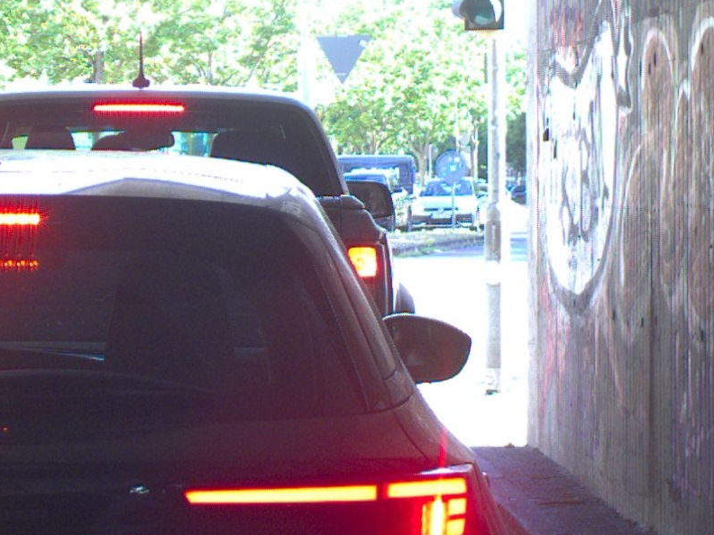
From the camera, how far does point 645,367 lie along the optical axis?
12.8m

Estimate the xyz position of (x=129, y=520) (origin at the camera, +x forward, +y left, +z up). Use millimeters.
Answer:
(4270, 315, -348)

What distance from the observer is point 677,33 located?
39.0 ft

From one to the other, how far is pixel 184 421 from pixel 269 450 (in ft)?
0.43

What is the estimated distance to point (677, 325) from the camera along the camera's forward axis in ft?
39.4

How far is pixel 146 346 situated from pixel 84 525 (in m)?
0.36

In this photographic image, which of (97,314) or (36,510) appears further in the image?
(97,314)

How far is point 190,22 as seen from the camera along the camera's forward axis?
256 feet

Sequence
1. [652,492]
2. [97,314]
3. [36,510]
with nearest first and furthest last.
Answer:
[36,510], [97,314], [652,492]

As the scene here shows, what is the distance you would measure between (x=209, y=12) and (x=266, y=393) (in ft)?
242

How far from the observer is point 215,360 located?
4.67m

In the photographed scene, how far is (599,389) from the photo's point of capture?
1430 cm

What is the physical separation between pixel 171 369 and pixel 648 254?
328 inches

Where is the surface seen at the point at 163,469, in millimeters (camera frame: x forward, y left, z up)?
(4453, 279, -290)

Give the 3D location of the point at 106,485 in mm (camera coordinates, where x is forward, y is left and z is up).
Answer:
(4286, 347, -301)

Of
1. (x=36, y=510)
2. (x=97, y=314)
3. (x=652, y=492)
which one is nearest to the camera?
(x=36, y=510)

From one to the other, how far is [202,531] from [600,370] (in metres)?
10.1

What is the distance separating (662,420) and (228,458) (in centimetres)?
804

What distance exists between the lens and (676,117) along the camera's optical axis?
12.0m

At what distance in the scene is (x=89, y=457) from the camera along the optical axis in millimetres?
4442

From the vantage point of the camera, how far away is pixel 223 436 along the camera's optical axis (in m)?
4.59

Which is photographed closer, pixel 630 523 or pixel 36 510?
pixel 36 510
